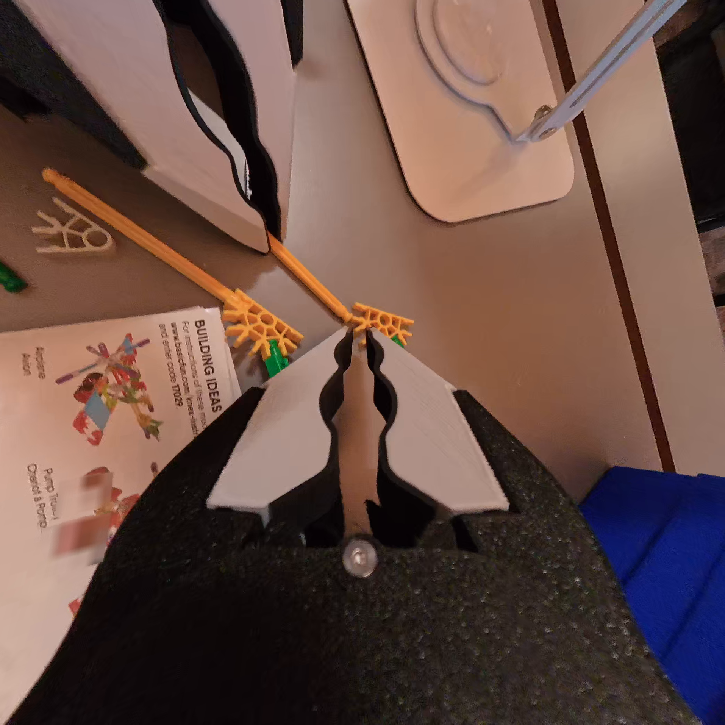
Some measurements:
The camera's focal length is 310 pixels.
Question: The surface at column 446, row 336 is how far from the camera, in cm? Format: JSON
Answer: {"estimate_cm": 19.4}

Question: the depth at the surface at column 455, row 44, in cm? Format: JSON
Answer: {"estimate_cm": 19.5}

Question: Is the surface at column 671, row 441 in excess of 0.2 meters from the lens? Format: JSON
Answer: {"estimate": true}

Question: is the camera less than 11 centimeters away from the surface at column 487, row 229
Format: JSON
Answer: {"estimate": false}

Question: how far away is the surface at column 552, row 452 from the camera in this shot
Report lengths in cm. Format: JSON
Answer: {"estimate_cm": 22.6}

